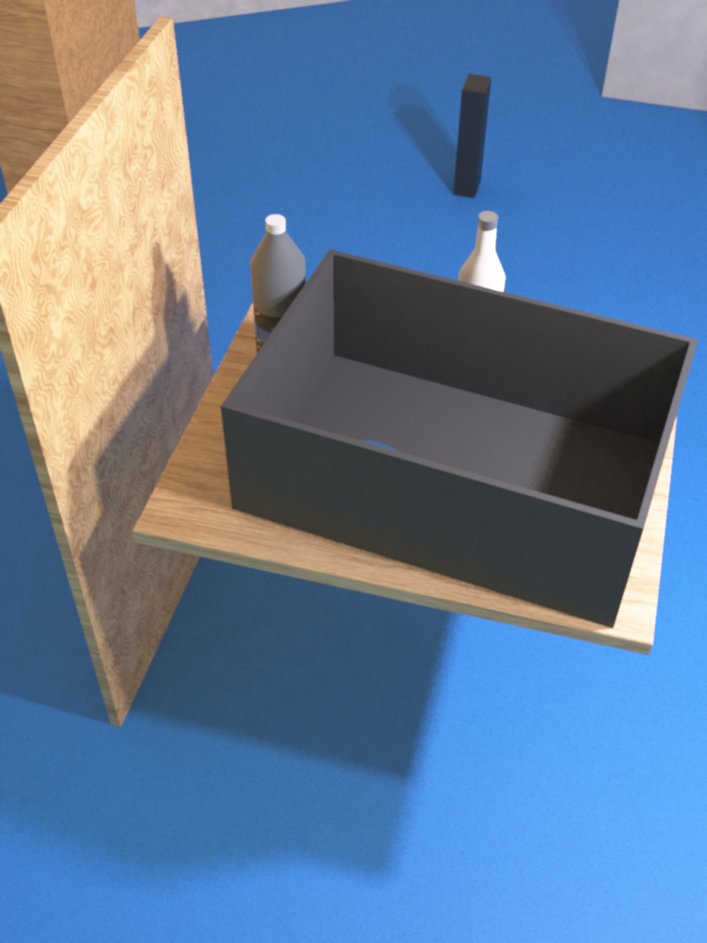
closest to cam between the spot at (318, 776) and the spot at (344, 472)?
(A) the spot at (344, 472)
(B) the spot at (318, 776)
A
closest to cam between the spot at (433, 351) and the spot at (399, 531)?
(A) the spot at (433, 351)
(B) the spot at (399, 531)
B
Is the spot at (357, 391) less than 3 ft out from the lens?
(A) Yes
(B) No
B
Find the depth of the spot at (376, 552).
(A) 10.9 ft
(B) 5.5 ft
B
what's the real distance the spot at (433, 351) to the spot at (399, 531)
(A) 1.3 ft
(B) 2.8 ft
A
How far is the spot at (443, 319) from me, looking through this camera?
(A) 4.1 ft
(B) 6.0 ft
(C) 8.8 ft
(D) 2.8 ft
B
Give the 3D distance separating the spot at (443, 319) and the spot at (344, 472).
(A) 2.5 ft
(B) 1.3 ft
B
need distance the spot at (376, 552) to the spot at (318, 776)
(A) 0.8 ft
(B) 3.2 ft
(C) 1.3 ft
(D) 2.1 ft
D
